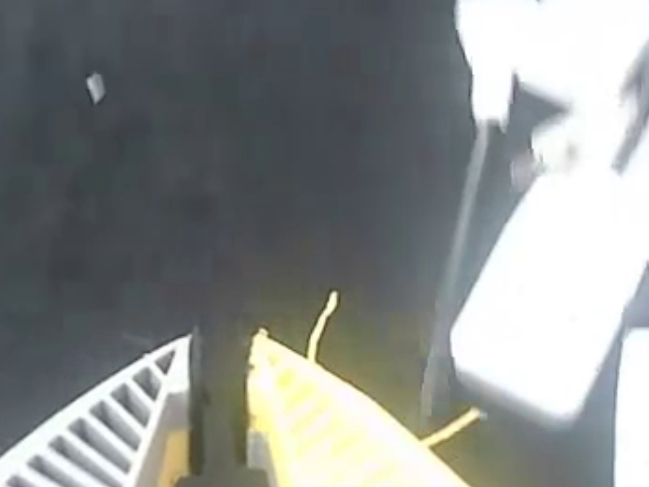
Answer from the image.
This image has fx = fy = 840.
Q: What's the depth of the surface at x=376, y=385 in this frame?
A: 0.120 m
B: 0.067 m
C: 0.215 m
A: C
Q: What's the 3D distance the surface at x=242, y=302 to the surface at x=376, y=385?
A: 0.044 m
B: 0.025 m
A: A
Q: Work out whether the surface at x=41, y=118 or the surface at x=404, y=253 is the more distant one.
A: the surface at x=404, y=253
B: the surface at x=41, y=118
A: B
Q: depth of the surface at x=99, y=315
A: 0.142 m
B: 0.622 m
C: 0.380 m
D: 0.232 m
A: D
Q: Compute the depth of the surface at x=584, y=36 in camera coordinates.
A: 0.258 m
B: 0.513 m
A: A
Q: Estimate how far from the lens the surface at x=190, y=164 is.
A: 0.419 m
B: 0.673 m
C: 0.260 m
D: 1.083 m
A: C
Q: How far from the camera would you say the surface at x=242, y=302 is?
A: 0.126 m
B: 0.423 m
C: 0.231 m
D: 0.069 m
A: C
